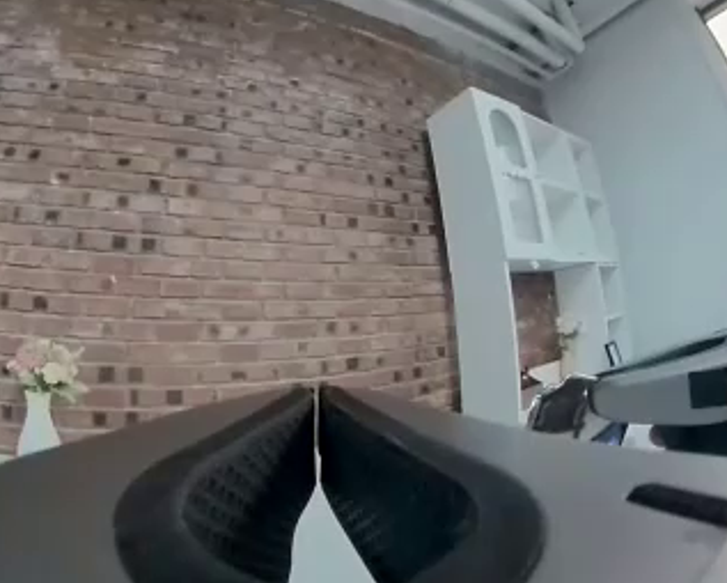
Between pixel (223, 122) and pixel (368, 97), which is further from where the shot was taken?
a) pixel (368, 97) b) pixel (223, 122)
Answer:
a
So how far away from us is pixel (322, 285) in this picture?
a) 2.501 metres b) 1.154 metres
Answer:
b
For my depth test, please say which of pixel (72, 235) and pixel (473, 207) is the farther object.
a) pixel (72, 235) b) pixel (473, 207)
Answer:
b
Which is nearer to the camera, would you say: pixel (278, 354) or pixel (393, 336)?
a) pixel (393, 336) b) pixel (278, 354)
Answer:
b
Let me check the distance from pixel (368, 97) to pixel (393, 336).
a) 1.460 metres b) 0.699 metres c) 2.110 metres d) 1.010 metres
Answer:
d
